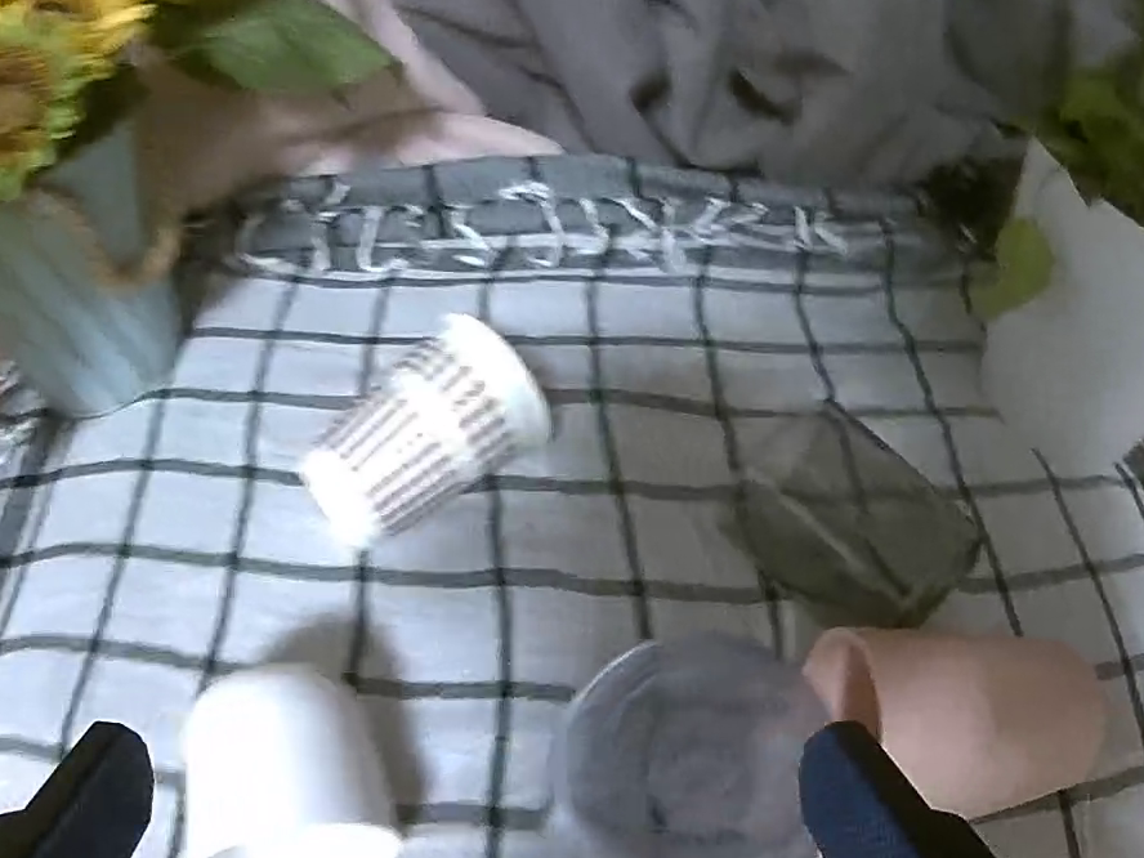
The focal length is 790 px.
Question: Relative to the pink cup at (969,719), does the sunflower vase belong to the foreground or the background of the shot?
Answer: the background

Question: Under the convention that brightness falls off with distance from the lens in a depth image, which object shows up more brightly, the pink cup at (969,719) or the sunflower vase?
Answer: the pink cup

Question: After a quarter turn clockwise of the image, which of the white cup at (278,782) or the patterned paper cup at (428,429) lies closer to the left edge?
Answer: the white cup

Question: In an unmirrored copy of the camera image, which side of the white cup at (278,782) would the sunflower vase appear on: left or right?
Answer: left

Question: If you tore the picture into two strips with a vertical tear separating the white cup at (278,782) from the sunflower vase, which strip would the white cup at (278,782) be on, the right or left strip?
Answer: right

Question: If you pan a magnifier upward starting at the photo's bottom edge, which of the white cup at (278,782) or the sunflower vase does it pass over first?
Answer: the white cup

